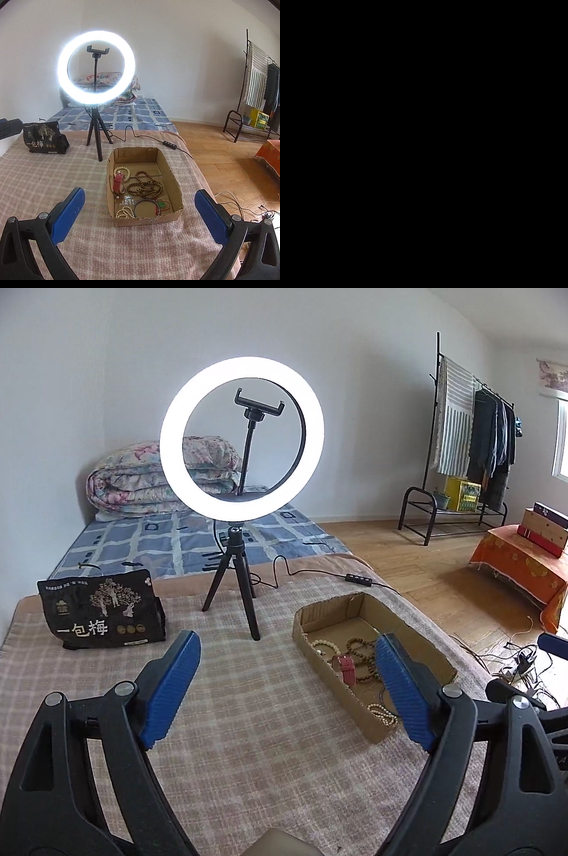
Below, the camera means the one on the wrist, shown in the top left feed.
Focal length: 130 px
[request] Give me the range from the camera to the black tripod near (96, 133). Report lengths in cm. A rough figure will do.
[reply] approx. 49cm
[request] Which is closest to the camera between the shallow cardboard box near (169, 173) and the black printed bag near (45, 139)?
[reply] the shallow cardboard box
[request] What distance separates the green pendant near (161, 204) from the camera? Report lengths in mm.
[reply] approx. 322mm
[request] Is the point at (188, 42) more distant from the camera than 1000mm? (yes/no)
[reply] yes
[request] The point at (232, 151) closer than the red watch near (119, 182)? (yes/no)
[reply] no
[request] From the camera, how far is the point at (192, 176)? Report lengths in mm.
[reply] approx. 432mm
